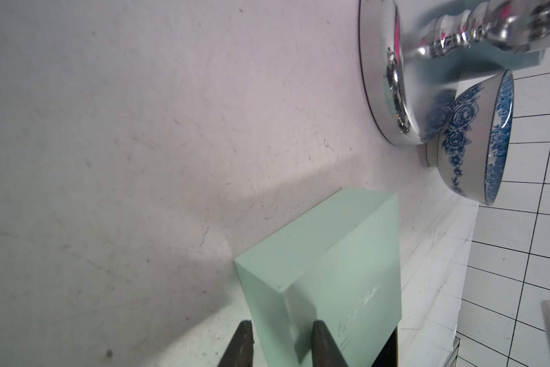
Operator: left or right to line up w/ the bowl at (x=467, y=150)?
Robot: right
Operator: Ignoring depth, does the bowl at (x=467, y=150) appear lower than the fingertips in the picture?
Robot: no
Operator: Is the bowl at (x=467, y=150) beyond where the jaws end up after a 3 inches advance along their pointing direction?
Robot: yes
